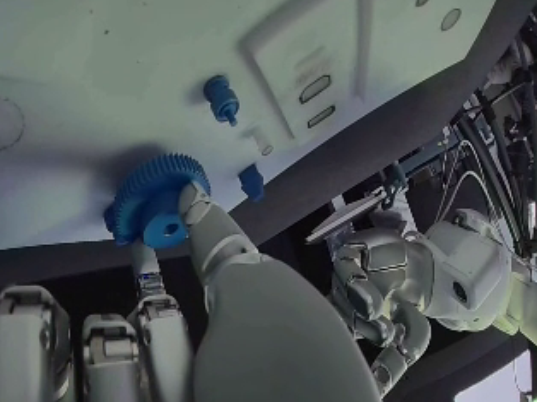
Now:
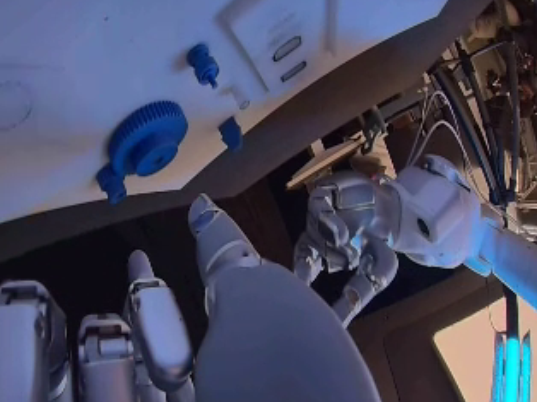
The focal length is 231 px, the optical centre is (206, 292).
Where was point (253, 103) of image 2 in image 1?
[277, 150]
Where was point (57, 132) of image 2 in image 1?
[53, 160]
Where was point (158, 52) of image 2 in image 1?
[168, 78]
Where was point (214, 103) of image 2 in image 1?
[234, 147]
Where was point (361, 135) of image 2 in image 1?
[382, 191]
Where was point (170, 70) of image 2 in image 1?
[182, 103]
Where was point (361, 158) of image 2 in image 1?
[382, 213]
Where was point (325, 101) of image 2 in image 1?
[351, 153]
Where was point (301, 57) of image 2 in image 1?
[330, 100]
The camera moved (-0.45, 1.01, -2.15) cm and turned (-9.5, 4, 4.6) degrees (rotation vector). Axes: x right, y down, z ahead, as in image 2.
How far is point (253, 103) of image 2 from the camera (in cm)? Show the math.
Match in image 1: (277, 150)
Lens distortion: too large to triangulate
Estimated depth ≈ 19.5 cm
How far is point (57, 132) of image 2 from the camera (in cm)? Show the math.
Match in image 1: (53, 160)
Lens distortion: too large to triangulate
Estimated depth ≈ 9.8 cm
